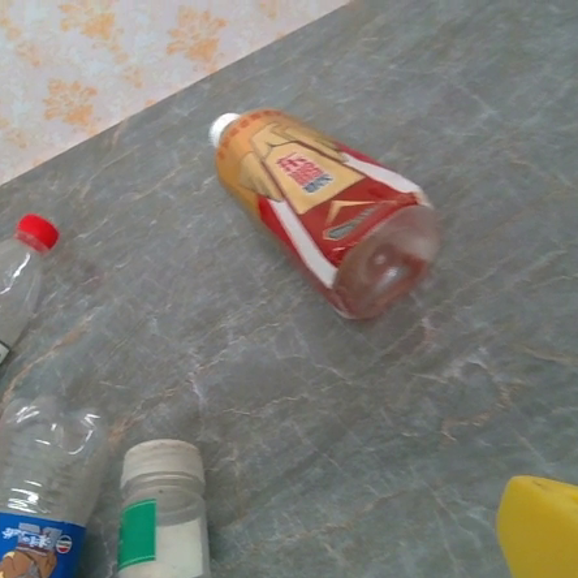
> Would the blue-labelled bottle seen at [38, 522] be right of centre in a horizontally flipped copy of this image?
yes
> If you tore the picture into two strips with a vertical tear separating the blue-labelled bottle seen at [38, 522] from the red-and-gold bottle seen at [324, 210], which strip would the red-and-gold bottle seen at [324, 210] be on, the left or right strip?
right
